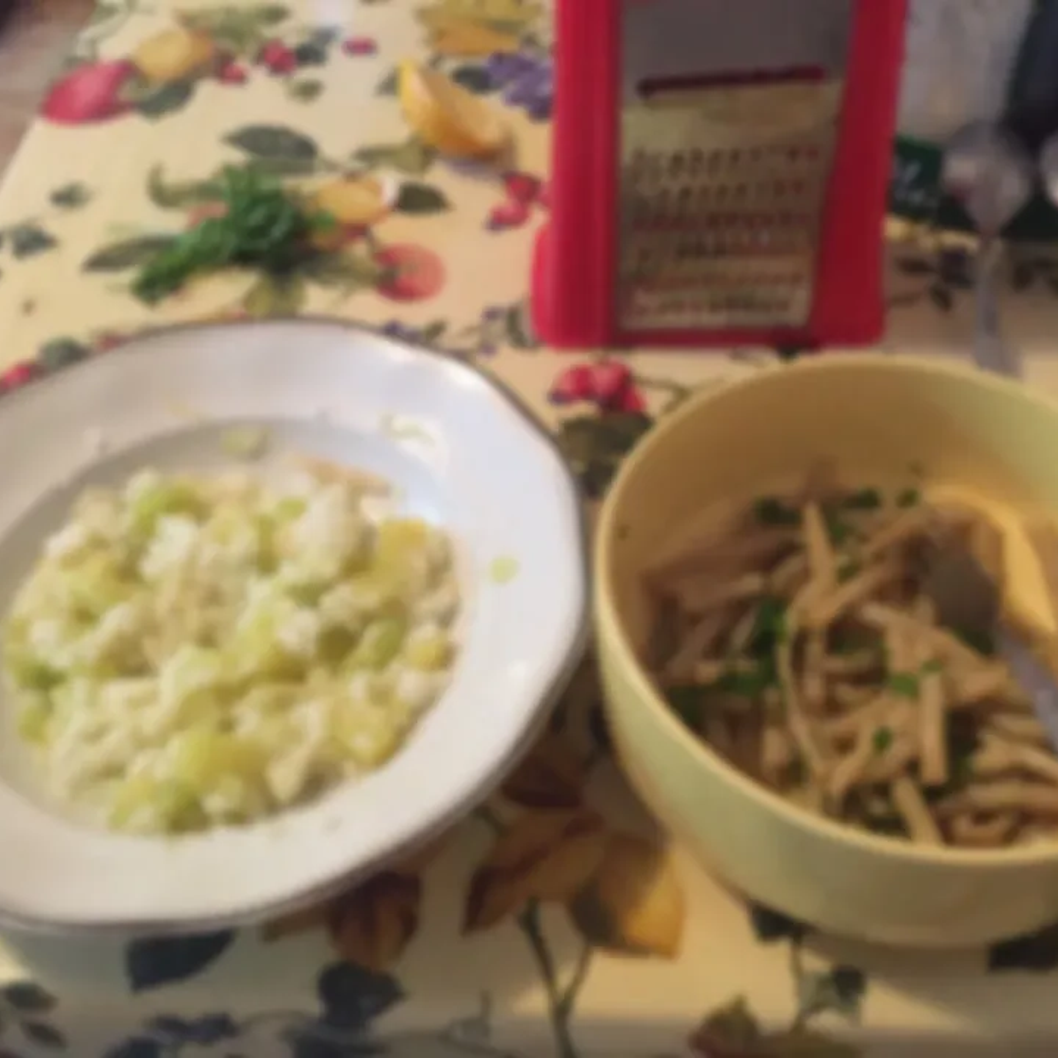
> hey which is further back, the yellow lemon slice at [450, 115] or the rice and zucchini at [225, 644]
yellow lemon slice
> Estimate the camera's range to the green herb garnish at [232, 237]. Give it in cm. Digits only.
86
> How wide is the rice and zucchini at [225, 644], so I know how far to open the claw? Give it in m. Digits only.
0.14
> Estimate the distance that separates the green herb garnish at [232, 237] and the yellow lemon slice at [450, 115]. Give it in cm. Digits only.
11
